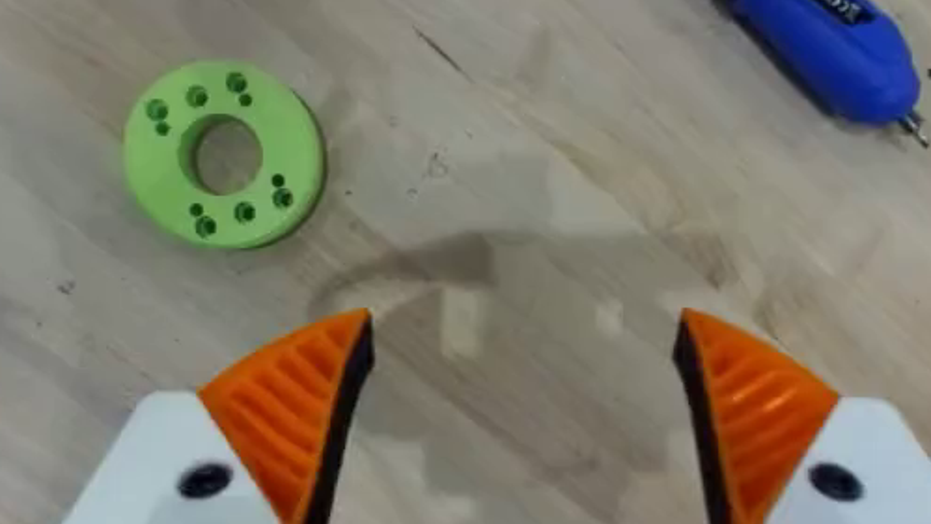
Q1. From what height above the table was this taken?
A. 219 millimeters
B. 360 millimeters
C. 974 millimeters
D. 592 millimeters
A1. B

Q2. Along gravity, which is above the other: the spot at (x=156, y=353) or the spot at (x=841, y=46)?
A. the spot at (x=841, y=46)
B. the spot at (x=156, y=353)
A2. A

